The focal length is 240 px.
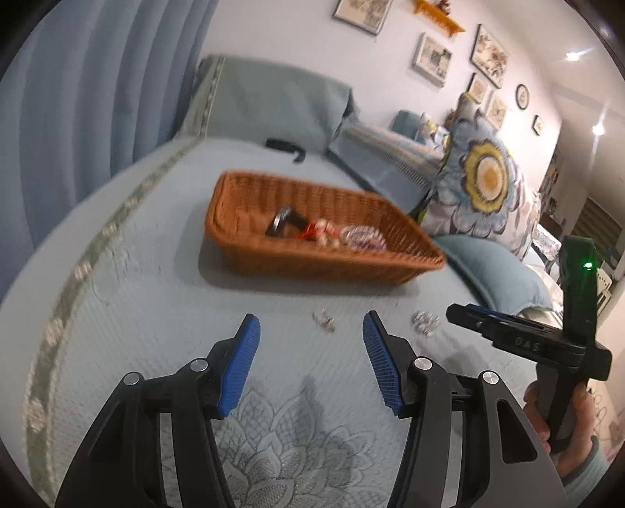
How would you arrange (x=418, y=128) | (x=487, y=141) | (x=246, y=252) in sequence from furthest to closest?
(x=418, y=128), (x=487, y=141), (x=246, y=252)

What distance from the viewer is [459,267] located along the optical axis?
465 millimetres

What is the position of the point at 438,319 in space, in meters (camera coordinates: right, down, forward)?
(0.167, 0.081, 0.281)

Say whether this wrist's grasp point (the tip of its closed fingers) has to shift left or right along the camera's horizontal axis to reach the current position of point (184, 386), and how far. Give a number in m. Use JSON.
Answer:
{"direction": "left", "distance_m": 0.041}

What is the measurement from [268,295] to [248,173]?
0.636ft

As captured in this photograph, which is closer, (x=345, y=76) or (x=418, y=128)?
(x=345, y=76)

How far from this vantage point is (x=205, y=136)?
93.5 centimetres

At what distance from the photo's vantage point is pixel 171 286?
0.20 m

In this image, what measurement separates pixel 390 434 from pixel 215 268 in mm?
232

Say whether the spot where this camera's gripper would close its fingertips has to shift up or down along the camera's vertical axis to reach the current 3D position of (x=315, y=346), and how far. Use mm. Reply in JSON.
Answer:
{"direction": "down", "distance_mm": 42}

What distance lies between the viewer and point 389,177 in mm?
708

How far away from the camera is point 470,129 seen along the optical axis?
414 mm

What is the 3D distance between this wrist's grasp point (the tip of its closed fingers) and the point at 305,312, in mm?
103

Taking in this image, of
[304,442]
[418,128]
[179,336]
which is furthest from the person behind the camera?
[418,128]

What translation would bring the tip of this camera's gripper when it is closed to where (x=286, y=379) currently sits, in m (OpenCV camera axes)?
(-0.020, 0.058, 0.038)

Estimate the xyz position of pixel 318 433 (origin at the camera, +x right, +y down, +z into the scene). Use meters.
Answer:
(0.004, 0.124, 0.137)

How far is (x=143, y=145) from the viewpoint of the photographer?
61.1cm

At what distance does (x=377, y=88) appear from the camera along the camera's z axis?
3.833ft

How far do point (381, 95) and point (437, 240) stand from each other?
1191 millimetres

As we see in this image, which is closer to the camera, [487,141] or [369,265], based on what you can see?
[369,265]

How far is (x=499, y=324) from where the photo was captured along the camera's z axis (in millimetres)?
137

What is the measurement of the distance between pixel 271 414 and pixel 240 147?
0.89m

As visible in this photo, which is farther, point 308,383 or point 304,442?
point 308,383

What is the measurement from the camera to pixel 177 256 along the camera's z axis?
9.47 inches

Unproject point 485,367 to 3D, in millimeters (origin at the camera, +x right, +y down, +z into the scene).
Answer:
(225, 142, 228)

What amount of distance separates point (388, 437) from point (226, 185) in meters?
0.32

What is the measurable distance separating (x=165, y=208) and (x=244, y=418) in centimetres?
31.5
